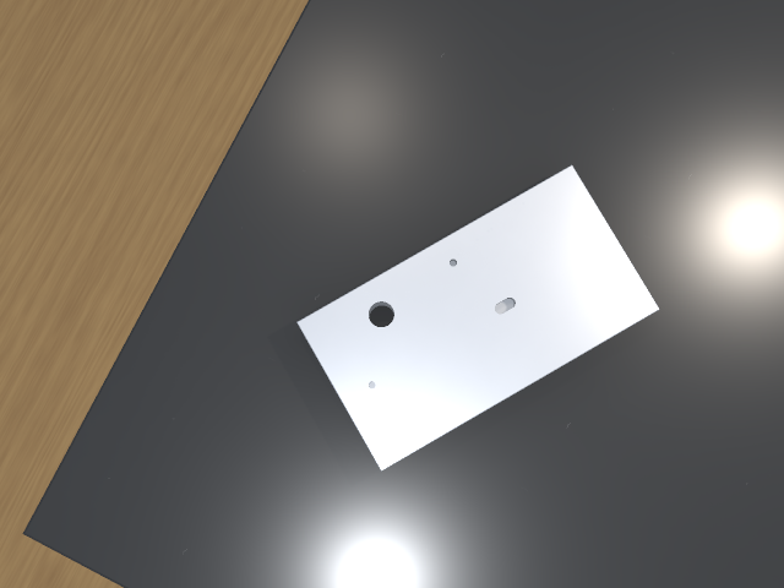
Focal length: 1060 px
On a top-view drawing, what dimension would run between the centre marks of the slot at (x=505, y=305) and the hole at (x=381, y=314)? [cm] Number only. 8.2
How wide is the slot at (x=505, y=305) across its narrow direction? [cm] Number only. 0.7
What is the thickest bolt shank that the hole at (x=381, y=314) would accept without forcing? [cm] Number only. 1.7
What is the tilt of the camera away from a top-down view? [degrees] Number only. 6
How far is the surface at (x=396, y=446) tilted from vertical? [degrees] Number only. 90
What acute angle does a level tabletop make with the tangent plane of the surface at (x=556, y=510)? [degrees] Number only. 0
